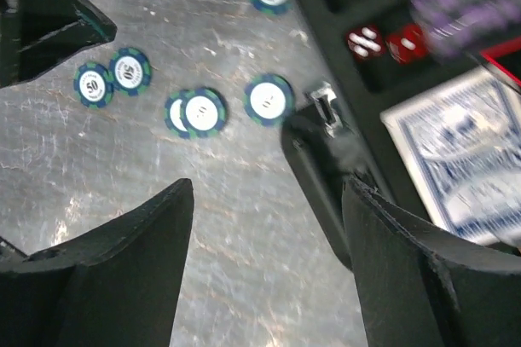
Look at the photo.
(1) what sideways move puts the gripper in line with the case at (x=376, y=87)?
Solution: 0.064 metres to the right
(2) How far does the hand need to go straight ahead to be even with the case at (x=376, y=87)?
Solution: Approx. 0.082 metres
